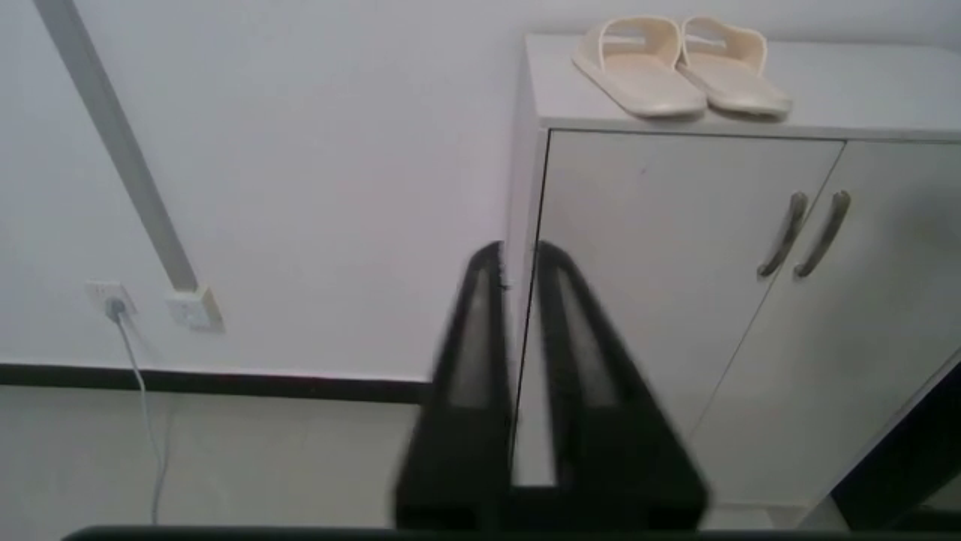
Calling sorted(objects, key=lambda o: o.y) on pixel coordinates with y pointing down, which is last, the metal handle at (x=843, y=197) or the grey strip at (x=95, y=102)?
the metal handle
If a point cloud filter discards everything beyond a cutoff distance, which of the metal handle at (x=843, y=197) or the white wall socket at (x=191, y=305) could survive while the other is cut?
the metal handle
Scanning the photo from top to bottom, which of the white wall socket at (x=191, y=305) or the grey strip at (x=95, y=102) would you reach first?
the grey strip
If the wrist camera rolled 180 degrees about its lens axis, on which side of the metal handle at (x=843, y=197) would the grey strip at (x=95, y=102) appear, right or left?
right
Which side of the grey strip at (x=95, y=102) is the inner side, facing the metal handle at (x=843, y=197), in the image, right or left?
right
